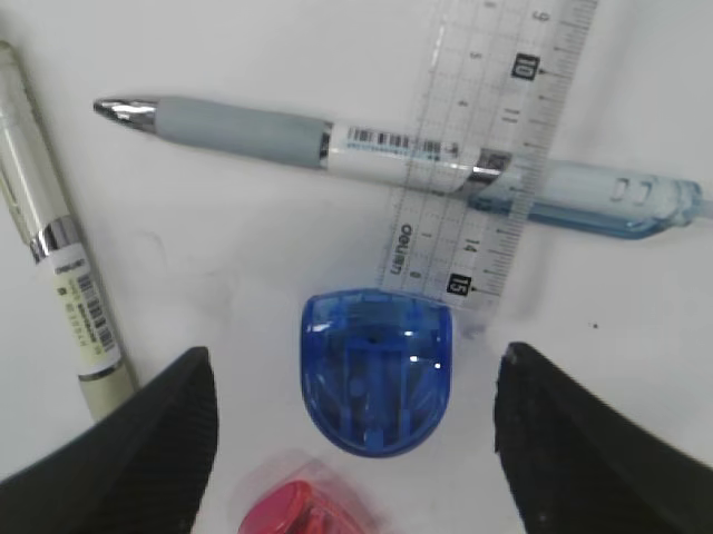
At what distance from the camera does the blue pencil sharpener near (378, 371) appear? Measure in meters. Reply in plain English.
Measured from the camera, the blue pencil sharpener near (378, 371) is 0.132 m away.
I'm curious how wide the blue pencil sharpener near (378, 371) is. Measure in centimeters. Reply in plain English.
To fit around the blue pencil sharpener near (378, 371), the fingers should spread 3.6 cm.
